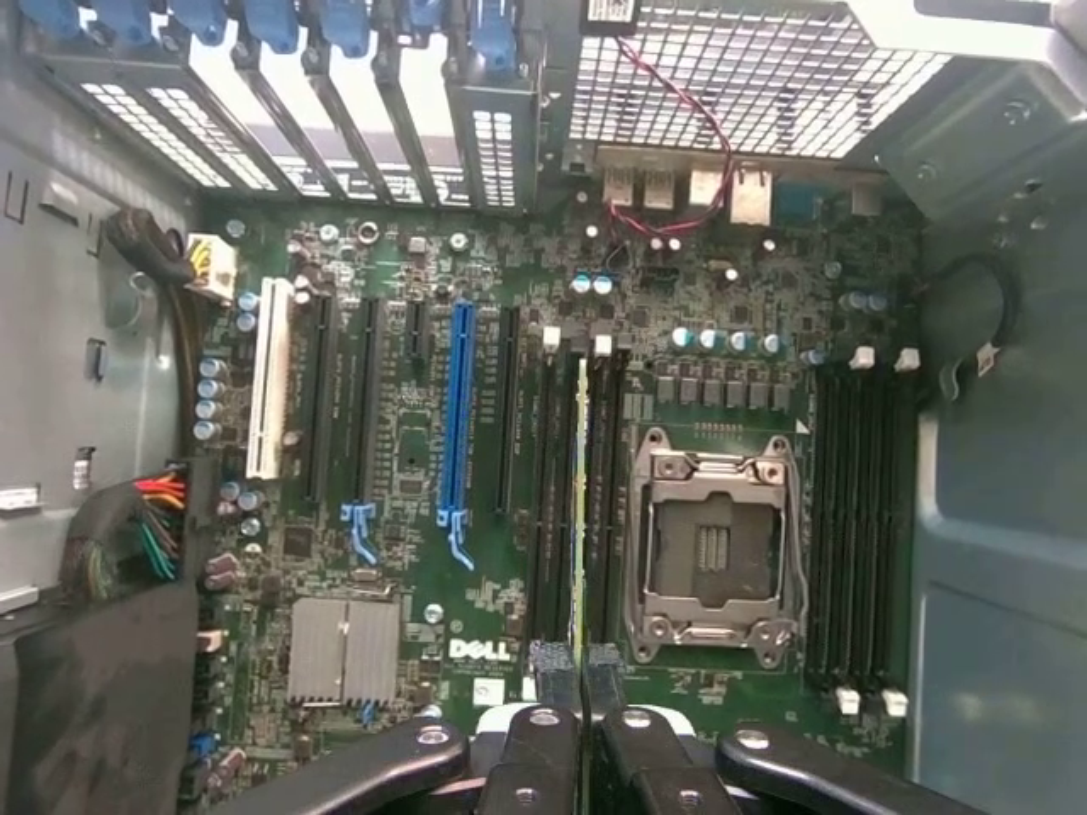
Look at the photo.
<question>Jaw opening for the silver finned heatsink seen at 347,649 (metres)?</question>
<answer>Around 0.045 m</answer>
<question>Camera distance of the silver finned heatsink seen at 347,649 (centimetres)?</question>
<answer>Around 28.5 cm</answer>
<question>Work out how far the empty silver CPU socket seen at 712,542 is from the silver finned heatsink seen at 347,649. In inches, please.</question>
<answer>Around 6.5 in</answer>
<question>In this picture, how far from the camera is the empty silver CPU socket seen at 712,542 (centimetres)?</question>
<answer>Around 29.6 cm</answer>
